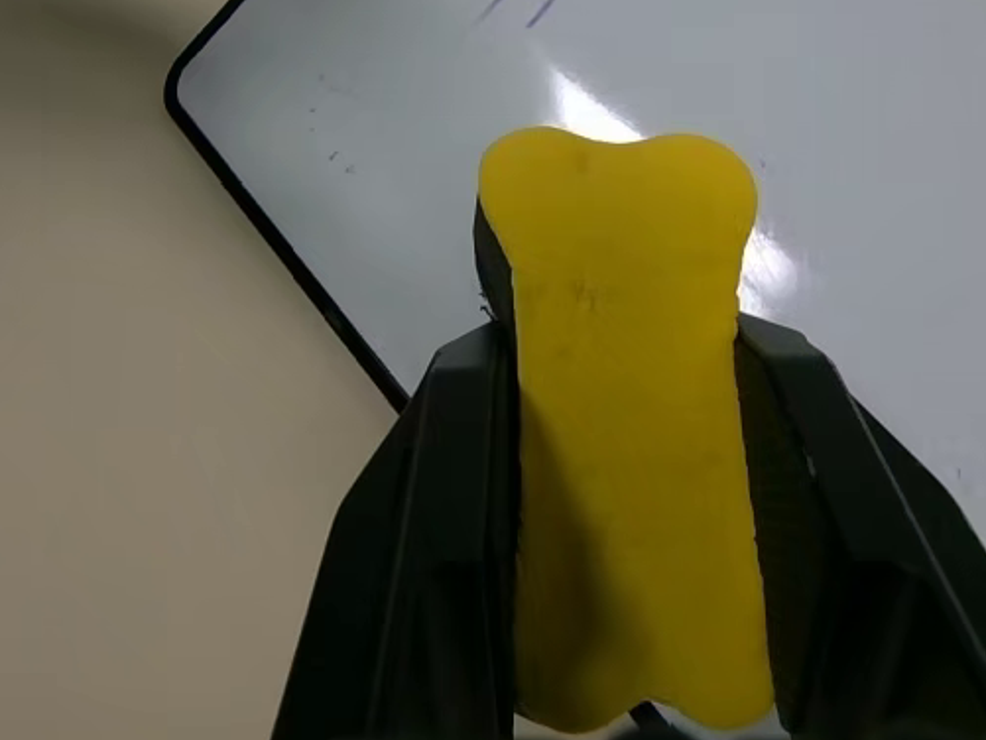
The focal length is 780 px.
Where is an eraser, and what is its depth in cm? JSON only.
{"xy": [632, 416], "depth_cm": 8.5}
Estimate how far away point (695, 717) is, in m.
0.079
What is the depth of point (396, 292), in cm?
19.2
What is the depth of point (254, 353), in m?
0.195
